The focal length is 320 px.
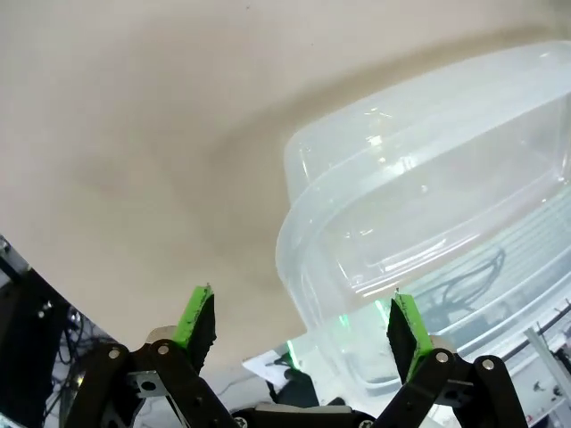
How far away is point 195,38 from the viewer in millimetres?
149

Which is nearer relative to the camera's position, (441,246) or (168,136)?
(168,136)

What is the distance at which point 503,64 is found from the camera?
7.29 inches

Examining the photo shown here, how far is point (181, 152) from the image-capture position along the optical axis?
0.600ft

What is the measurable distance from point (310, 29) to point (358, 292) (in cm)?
21.8

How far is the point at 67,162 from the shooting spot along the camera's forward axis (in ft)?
0.553

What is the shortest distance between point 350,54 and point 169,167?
12.7cm

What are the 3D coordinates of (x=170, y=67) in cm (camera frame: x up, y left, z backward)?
(8.2, 6.2, -15.5)

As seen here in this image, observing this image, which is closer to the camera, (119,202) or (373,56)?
(373,56)

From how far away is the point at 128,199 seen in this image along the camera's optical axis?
0.191m

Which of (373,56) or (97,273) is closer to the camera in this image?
(373,56)

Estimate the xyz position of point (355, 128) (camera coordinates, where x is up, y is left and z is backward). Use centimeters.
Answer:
(5.7, -4.4, -19.6)

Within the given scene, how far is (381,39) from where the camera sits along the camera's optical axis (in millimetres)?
166

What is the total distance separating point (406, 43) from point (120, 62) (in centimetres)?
16.7

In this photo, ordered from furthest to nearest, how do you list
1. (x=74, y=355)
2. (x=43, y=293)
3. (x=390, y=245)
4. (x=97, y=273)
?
1. (x=74, y=355)
2. (x=43, y=293)
3. (x=390, y=245)
4. (x=97, y=273)

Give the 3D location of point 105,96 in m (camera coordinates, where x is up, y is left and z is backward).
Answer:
(0.069, 0.101, -0.154)

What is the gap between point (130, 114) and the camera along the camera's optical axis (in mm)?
163

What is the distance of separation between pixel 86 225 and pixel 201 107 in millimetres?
115

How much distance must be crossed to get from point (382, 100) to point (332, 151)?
46 millimetres

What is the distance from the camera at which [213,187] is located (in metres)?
0.200

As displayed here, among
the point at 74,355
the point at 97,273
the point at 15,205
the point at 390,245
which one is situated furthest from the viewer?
the point at 74,355

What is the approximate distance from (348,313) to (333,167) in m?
0.154

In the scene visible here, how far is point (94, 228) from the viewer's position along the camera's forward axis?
0.648ft
